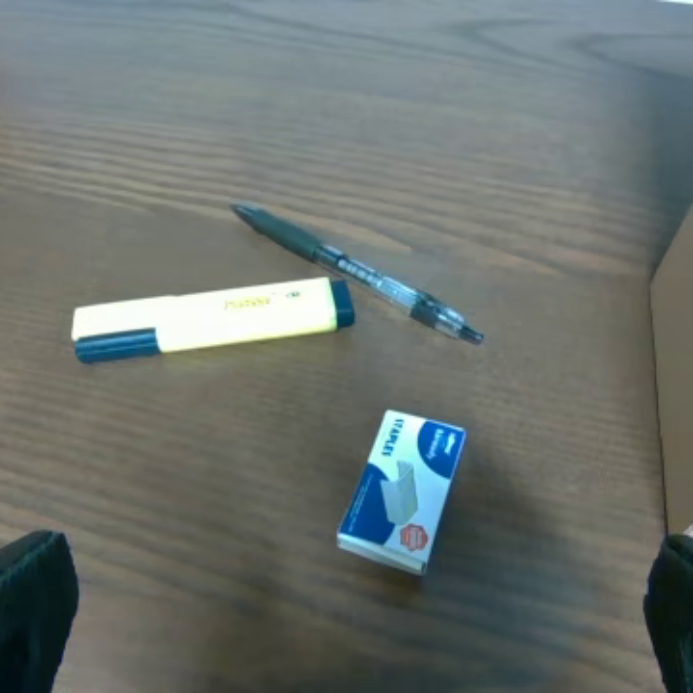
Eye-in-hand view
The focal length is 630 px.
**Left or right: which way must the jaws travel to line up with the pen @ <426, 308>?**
right

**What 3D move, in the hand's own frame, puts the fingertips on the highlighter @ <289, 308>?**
left by 2.8cm, down by 3.1cm, forward by 17.6cm

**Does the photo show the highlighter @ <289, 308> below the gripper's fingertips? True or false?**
false

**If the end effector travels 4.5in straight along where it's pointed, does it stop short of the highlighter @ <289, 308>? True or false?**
true

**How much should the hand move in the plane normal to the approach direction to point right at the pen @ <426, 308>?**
right by 3.1cm, down by 3.5cm

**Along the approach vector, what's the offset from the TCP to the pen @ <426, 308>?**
approx. 18.7cm

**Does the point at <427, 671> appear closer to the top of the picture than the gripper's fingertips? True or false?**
false

